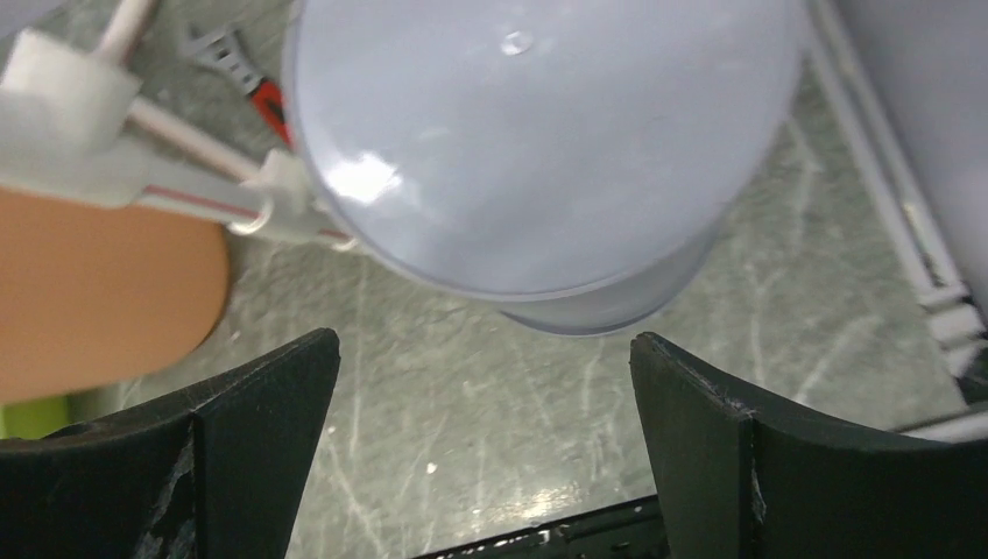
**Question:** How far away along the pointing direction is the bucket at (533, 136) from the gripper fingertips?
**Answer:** 2.6 inches

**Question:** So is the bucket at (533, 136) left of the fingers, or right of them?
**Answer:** Right

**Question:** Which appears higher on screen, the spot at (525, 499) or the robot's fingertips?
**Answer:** The robot's fingertips

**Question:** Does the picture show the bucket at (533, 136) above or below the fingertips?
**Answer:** Above

